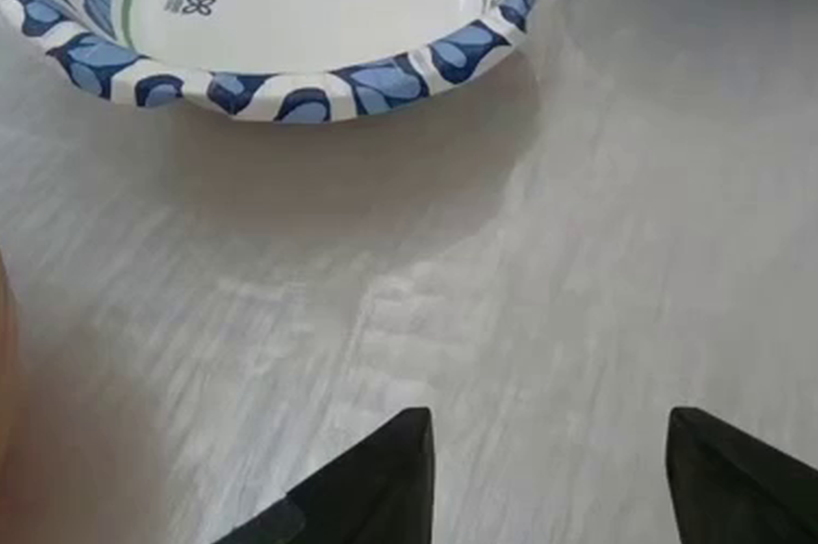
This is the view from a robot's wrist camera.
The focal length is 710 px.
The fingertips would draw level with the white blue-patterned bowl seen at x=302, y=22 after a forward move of 196 mm.
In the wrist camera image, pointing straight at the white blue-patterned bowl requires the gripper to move up.
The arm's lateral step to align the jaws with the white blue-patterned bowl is 81 mm left.
